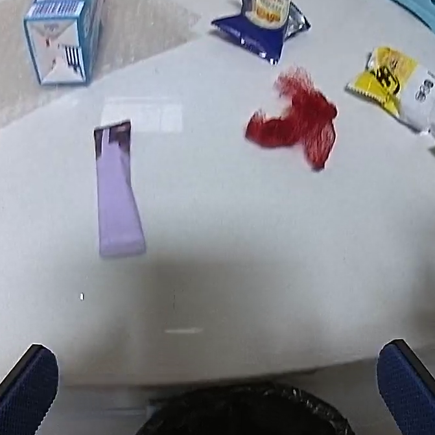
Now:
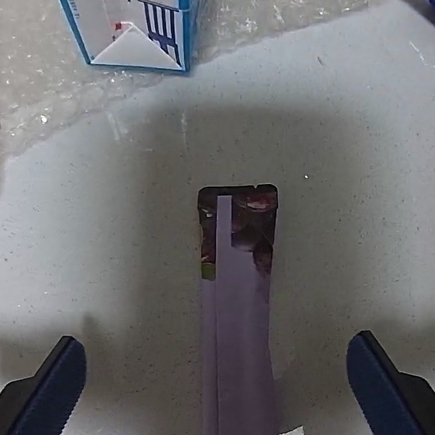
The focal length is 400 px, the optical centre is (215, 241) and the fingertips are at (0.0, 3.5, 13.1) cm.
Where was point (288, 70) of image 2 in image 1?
[140, 78]
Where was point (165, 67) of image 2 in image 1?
[76, 81]
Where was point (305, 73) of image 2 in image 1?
[149, 78]
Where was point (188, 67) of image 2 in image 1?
[87, 80]
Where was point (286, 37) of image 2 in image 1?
[138, 63]
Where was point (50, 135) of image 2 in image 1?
[21, 117]
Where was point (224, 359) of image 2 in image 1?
[108, 193]
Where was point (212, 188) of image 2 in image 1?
[100, 127]
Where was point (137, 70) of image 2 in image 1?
[63, 84]
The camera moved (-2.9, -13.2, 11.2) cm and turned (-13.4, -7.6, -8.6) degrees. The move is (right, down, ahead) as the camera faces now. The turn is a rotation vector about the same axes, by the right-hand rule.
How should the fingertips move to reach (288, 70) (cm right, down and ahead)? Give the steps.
In image 1: (140, 78)
Lens distortion: too large to triangulate
Depth: about 15.1 cm
Right of the camera: about 3.0 cm
Down from the camera: about -7.0 cm
Offset = (right, down, depth) - fingertips = (3.0, -7.0, 15.1) - (0.0, 3.5, 13.1) = (3.0, -10.5, 2.0) cm
Between the fingers? no
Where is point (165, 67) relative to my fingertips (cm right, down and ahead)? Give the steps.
In image 1: (76, 81)
Lens distortion: too large to triangulate
Depth: about 13.9 cm
Right of the camera: about -1.9 cm
Down from the camera: about -6.5 cm
Offset = (right, down, depth) - fingertips = (-1.9, -6.5, 13.9) - (0.0, 3.5, 13.1) = (-1.9, -10.0, 0.8) cm
Between the fingers? no
